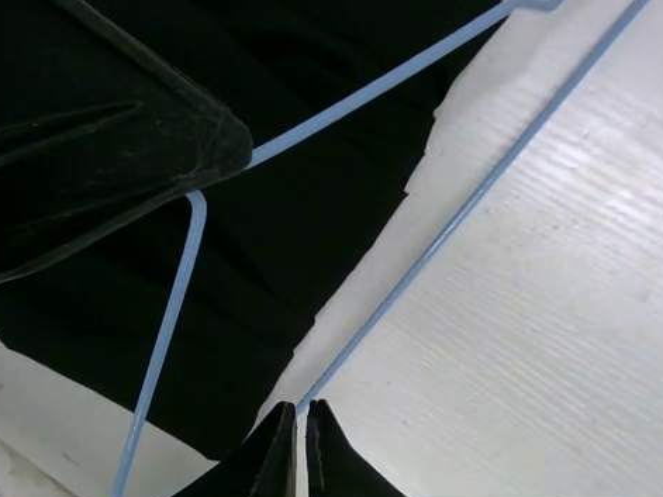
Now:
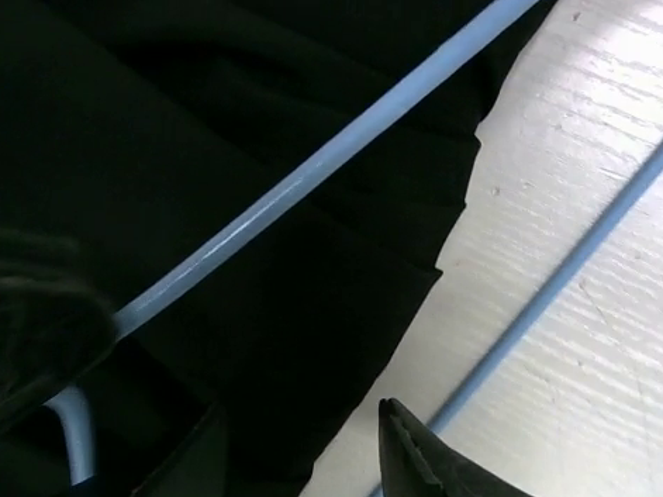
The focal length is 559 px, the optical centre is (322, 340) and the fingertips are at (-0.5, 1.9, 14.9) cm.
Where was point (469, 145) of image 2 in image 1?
[429, 118]
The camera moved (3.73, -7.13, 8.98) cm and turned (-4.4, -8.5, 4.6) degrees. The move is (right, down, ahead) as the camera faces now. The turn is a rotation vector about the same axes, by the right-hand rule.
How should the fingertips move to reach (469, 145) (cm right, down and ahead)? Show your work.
In image 1: (429, 118)
Lens distortion: small
Corrected for the turn = (429, 118) rotated by (4.4, 8.5, -4.6) degrees = (502, 45)
Disparity in y = 45 - 145 = -100 px
Pixels from centre = 45 - 340 = -295 px
Depth = (focal length * move down - pixels from centre * move ahead) / disparity = (559 * (-7.13) - (-295) * 8.98) / (-100) = (-3985.67 - (-2649.1)) / (-100) = -1336.57 / (-100) = 13.4 cm
Right of the camera = (x - centre x) * depth / focal length = (469 - 322) * 13.4 / 559 = 3.5 cm
Down from the camera = (y - centre y) * depth / focal length = (145 - 340) * 13.4 / 559 = -4.7 cm
Offset = (right, down, depth) - fingertips = (3.5, -4.7, 13.4) - (-0.5, 1.9, 14.9) = (4.0, -6.6, -1.5) cm
Between the fingers? no
